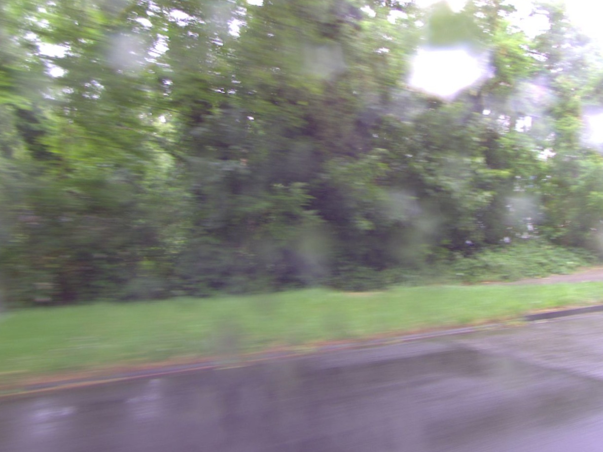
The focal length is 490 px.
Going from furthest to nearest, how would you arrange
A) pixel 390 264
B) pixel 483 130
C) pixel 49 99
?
pixel 483 130 → pixel 390 264 → pixel 49 99

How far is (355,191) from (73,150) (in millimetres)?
9028

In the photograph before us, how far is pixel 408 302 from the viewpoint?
25.6 feet

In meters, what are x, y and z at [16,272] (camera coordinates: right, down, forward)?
(-6.94, 1.08, 11.89)

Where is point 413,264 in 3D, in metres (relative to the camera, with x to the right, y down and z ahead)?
(3.60, 1.19, 15.54)

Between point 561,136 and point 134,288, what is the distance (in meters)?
17.0

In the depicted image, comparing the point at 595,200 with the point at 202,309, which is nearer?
the point at 202,309

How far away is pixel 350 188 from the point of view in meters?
12.6

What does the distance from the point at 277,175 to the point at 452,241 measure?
993 centimetres

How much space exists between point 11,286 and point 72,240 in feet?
5.59

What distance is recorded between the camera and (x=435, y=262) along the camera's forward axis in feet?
50.1

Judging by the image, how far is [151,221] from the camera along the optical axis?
13208 mm

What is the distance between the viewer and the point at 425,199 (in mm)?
17058

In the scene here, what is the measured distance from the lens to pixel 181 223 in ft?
46.8

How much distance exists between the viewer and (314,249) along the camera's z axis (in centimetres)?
1406

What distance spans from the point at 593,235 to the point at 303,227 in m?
12.5

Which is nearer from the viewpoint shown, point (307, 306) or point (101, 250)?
point (307, 306)

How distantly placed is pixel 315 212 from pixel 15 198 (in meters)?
8.05

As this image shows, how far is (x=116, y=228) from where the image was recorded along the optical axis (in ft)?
43.0

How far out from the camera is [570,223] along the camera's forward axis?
1982cm

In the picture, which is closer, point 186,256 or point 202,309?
point 202,309

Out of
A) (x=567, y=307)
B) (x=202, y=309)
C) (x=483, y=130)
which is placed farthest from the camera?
(x=483, y=130)

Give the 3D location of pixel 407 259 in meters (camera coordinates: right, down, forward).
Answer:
(3.42, 1.04, 15.70)
